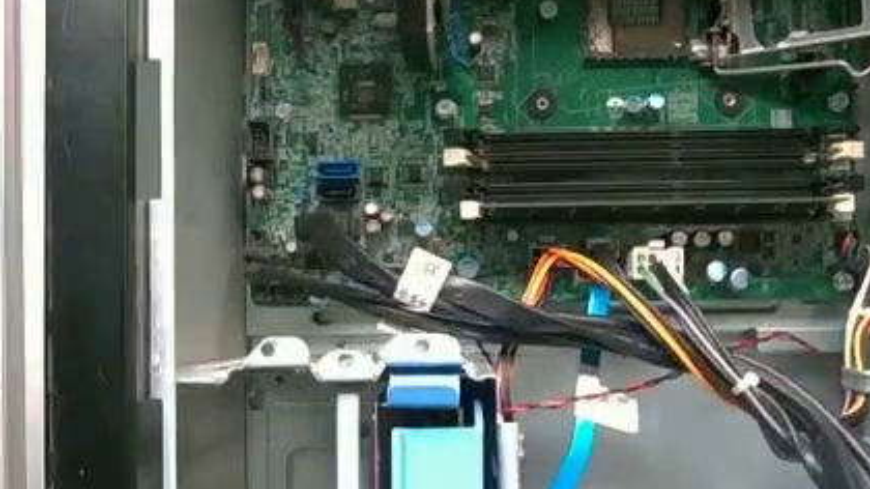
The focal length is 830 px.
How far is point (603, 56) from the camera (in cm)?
32.8
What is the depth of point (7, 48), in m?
0.362
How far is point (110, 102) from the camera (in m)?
0.178
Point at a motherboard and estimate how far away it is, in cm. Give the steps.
Position in the image: (554, 19)
Edge pixels: (251, 49), (842, 49)
Span in pixels = 842 - 251 = 591 px
Physical span: about 23.1 cm
Depth = focal length * physical span / span in pixels = 830 * 23.1 / 591 = 32.4 cm
